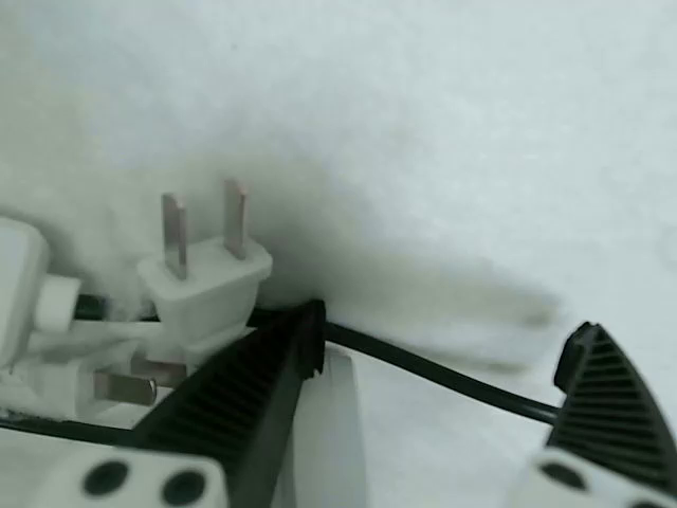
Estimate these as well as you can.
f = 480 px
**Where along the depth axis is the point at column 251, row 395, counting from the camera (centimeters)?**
The point at column 251, row 395 sits about 9.1cm away.

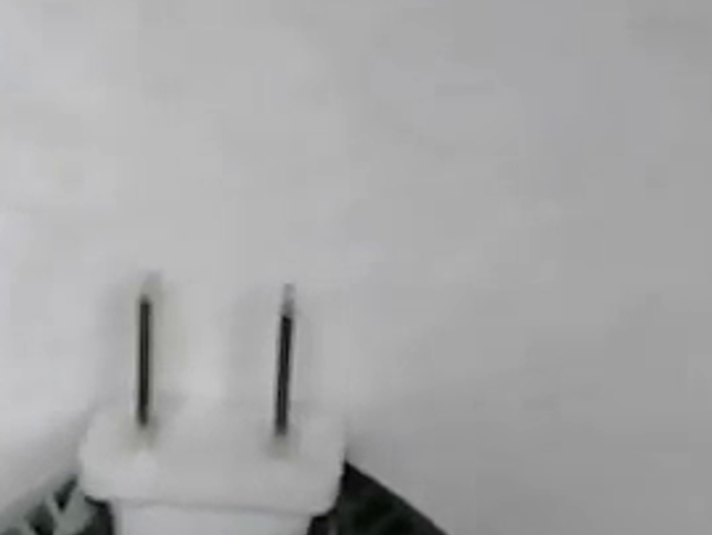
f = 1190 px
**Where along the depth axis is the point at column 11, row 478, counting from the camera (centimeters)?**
The point at column 11, row 478 sits about 12.5cm away.

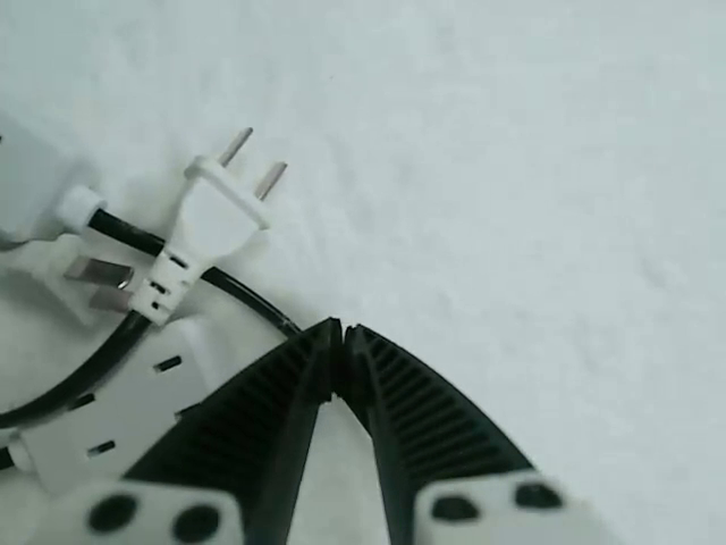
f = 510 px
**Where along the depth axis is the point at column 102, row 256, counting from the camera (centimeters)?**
The point at column 102, row 256 sits about 13.4cm away.

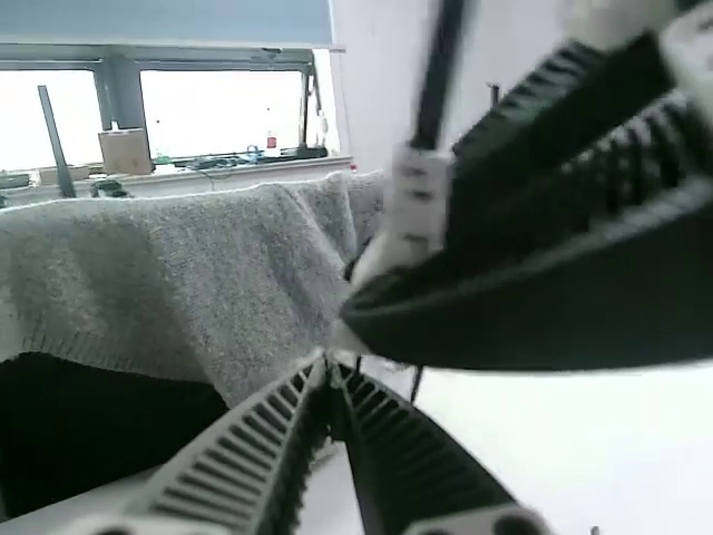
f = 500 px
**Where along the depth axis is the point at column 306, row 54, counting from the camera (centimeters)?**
The point at column 306, row 54 sits about 259.6cm away.

